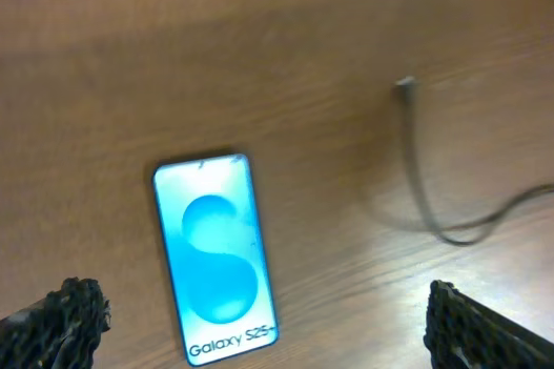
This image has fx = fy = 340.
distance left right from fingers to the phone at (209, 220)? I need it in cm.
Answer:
left by 5.0 centimetres
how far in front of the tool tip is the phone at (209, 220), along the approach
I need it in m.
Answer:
about 0.161 metres
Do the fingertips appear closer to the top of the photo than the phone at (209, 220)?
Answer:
no
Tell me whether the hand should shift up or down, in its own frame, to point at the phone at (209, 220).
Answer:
down
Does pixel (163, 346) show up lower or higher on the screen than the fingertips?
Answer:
lower
